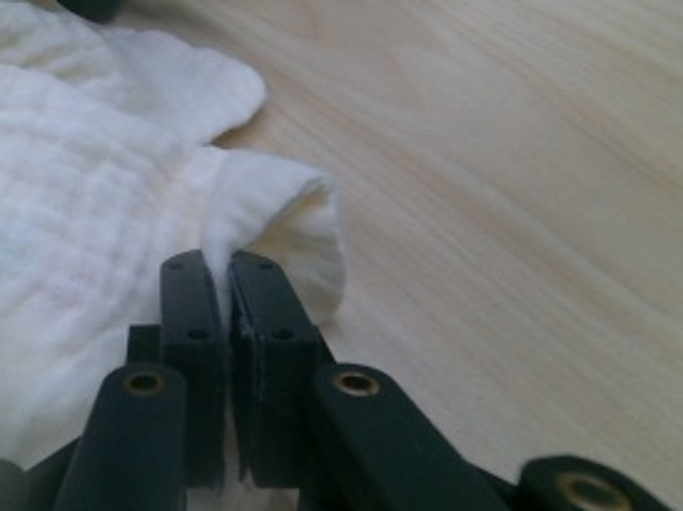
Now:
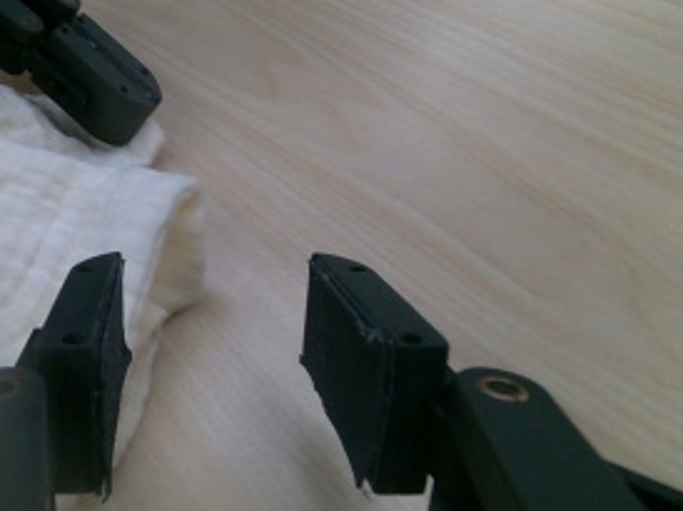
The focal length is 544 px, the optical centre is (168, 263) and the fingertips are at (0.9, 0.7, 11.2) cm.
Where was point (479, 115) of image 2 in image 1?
[578, 69]
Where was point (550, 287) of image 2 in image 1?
[679, 300]
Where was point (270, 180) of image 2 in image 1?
[308, 142]
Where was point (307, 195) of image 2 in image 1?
[355, 163]
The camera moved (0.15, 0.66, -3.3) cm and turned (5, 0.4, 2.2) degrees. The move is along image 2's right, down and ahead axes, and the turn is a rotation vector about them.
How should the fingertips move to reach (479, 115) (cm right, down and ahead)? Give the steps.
In image 1: (578, 69)
Lens distortion: small
With the camera's turn undone = (578, 69) rotated by (-5, -0.4, -2.2) degrees = (554, 107)
Disparity in x = 554 - 479 = 75 px
Pixels from centre = 554 - 168 = 386 px
Depth = (focal length × move right - pixels from centre × move ahead) / disparity = (544 × 0.15 - 386 × (-3.3)) / 75 = (81.6 - (-1273.8)) / 75 = 1355.4 / 75 = 18.1 cm
Right of the camera = (x - centre x) × depth / focal length = (479 - 168) × 18.1 / 544 = 10.3 cm
Down from the camera = (y - centre y) × depth / focal length = (115 - 263) × 18.1 / 544 = -4.9 cm
From the fingertips = (right, down, depth) - fingertips = (10.3, -4.9, 18.1) - (0.9, 0.7, 11.2) = (9.4, -5.6, 6.9) cm
Would the fingertips close on that exact spot? no
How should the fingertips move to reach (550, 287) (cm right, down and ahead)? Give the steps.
In image 1: (679, 300)
Lens distortion: small
With the camera's turn undone = (679, 300) rotated by (-5, -0.4, -2.2) degrees = (678, 328)
Disparity in x = 678 - 550 = 128 px
Pixels from centre = 678 - 168 = 510 px
Depth = (focal length × move right - pixels from centre × move ahead) / disparity = (544 × 0.15 - 510 × (-3.3)) / 128 = (81.6 - (-1683)) / 128 = 1764.6 / 128 = 13.8 cm
Right of the camera = (x - centre x) × depth / focal length = (550 - 168) × 13.8 / 544 = 9.7 cm
Down from the camera = (y - centre y) × depth / focal length = (287 - 263) × 13.8 / 544 = 0.6 cm
From the fingertips = (right, down, depth) - fingertips = (9.7, 0.6, 13.8) - (0.9, 0.7, 11.2) = (8.8, -0.1, 2.6) cm
Would the fingertips close on that exact spot? no
